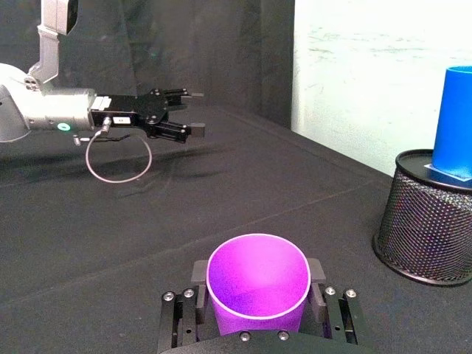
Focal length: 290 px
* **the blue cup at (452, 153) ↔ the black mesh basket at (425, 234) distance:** 0.072 m
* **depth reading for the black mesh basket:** 0.245 m
